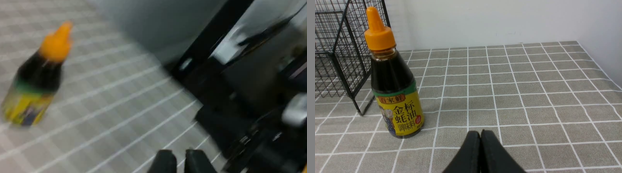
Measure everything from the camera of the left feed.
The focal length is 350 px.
distance camera to the orange nozzle at [56, 46]: 0.44 m
point [116, 160] z-depth: 0.54 m
further back: point [78, 157] or point [23, 33]: Point [23, 33]
closest between point [99, 116] and point [148, 77]: Point [99, 116]
point [143, 116] distance to camera: 0.65 m
depth at point [63, 83]: 0.59 m
3D distance between the orange nozzle at [56, 46] and point [78, 157]: 0.17 m
